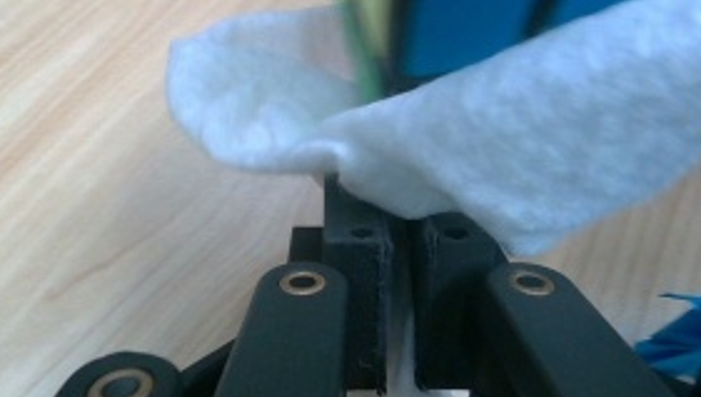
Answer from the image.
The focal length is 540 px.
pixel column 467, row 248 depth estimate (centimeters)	8
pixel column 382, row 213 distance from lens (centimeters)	9
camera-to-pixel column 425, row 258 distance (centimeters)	8
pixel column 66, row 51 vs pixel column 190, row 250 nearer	pixel column 190, row 250
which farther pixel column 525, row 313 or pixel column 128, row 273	pixel column 128, row 273
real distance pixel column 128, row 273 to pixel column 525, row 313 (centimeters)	12
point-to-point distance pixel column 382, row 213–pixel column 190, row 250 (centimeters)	9
